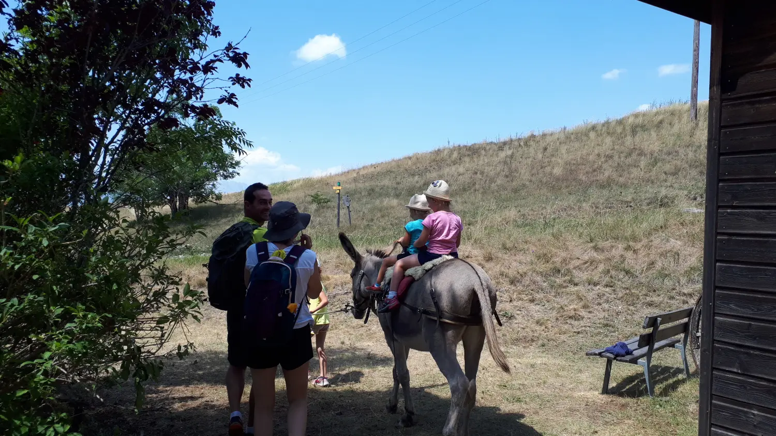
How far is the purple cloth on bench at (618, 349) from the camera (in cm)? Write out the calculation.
Endpoints: (604, 349), (633, 351)
Real span ≈ 34.5 cm
Span in the image = √((633 - 604)² + (351 - 349)²) = 29 px
Focal length ≈ 540 px
Distance = focal length · real span / span in the image = 540 · 34.5 / 29 = 642.4 cm
